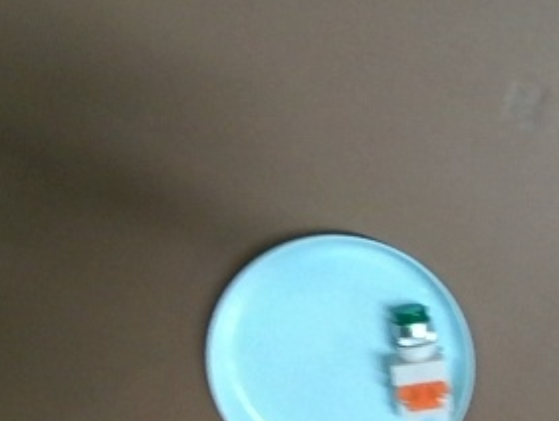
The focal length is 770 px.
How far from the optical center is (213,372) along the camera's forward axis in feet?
1.776

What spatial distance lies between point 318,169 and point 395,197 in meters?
0.055

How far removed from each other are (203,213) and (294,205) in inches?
2.53

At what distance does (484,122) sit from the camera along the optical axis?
499 mm

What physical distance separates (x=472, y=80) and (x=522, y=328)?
17.1 centimetres

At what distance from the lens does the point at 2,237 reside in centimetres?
57.2

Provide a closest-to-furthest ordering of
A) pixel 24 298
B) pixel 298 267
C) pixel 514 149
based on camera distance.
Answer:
pixel 514 149, pixel 298 267, pixel 24 298

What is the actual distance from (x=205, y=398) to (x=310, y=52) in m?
0.256

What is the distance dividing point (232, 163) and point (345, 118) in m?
0.083

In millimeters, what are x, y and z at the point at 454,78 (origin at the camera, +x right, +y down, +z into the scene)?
(114, -85, 498)

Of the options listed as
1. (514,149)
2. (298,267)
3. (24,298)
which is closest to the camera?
(514,149)

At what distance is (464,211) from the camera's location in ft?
1.672

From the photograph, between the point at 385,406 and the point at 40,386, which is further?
the point at 40,386

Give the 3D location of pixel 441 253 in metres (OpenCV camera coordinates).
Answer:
(0.111, 0.029, 0.517)

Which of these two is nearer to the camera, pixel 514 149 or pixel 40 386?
pixel 514 149

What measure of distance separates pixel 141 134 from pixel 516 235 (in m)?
0.263

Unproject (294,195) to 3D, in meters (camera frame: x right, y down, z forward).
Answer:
(0.011, -0.009, 0.529)

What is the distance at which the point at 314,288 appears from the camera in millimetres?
534

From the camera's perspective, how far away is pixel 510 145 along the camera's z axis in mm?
498

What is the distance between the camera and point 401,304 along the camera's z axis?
0.525m

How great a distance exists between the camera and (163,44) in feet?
1.736

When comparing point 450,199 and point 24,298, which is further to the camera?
point 24,298

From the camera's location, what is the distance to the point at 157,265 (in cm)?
55.3
